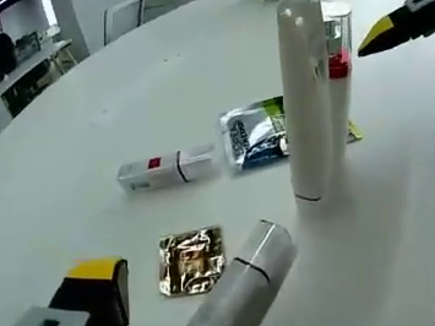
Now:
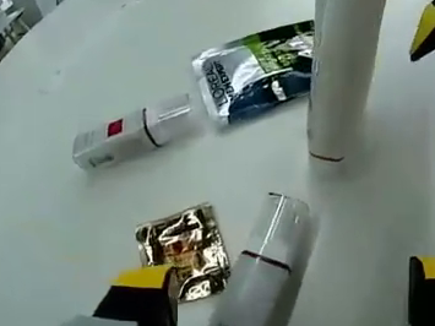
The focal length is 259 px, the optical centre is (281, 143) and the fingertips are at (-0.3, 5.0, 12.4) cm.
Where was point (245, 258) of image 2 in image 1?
[235, 263]
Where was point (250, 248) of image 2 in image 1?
[240, 256]
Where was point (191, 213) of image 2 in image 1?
[203, 232]
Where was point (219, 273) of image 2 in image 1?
[217, 276]
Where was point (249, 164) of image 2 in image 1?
[253, 201]
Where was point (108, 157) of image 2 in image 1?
[146, 184]
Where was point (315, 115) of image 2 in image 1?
[293, 160]
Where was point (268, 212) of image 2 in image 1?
[259, 234]
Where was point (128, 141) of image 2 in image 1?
[163, 174]
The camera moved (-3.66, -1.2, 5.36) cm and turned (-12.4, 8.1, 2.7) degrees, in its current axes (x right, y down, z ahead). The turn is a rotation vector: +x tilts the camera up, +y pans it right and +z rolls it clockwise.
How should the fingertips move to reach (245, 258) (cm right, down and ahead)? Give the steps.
In image 1: (235, 263)
Lens distortion: too large to triangulate
Depth by eye ~ 13.2 cm
Right of the camera ~ -2.0 cm
Down from the camera ~ 6.3 cm
Offset = (right, down, depth) - fingertips = (-2.0, 6.3, 13.2) - (-0.3, 5.0, 12.4) = (-1.7, 1.3, 0.8) cm
Between the fingers? maybe
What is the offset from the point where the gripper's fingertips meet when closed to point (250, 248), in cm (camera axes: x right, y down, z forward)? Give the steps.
In image 1: (240, 256)
Lens distortion: too large to triangulate
Depth by eye ~ 13.6 cm
Right of the camera ~ -1.7 cm
Down from the camera ~ 5.8 cm
Offset = (right, down, depth) - fingertips = (-1.7, 5.8, 13.6) - (-0.3, 5.0, 12.4) = (-1.4, 0.8, 1.2) cm
Between the fingers? maybe
